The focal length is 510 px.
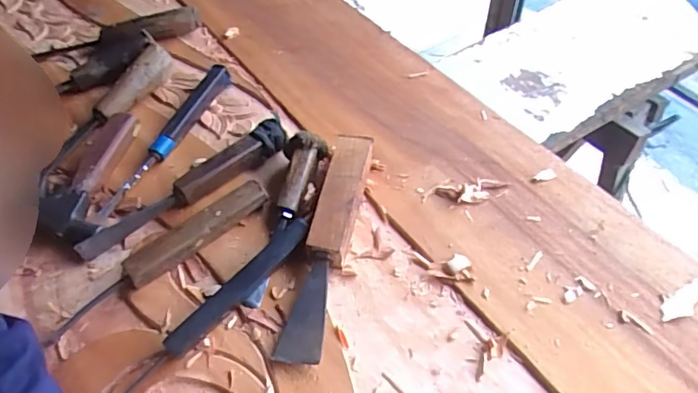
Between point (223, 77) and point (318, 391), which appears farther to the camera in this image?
point (223, 77)

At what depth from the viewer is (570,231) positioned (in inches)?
18.22

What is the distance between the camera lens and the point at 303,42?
25.91 inches

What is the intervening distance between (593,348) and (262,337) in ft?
0.851

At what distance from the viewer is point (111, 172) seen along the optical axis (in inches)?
20.44

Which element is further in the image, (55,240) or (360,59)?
(360,59)

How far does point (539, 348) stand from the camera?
1.303 ft

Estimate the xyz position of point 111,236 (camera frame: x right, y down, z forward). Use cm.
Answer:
(-21.8, 3.7, 46.9)

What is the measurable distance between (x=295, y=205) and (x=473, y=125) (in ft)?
0.711

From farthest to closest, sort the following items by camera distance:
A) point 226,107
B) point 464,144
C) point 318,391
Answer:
point 226,107 > point 464,144 > point 318,391

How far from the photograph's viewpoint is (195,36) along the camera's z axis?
66.8 centimetres

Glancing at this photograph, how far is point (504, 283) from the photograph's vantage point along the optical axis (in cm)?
43.3

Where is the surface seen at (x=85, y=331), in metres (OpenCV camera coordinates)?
(-0.217, 0.111, 0.420)

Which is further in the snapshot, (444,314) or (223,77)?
(223,77)

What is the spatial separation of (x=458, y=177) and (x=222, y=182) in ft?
0.774

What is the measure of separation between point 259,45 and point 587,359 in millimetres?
511

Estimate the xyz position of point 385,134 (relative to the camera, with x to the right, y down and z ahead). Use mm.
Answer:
(39, -66, 547)

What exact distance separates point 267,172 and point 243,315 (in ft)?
0.552

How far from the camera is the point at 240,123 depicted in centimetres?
56.9

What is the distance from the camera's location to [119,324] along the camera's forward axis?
426mm

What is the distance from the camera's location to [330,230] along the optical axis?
438 millimetres

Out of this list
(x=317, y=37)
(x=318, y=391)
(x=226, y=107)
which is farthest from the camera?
(x=317, y=37)

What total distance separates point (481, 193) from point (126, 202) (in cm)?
34.4
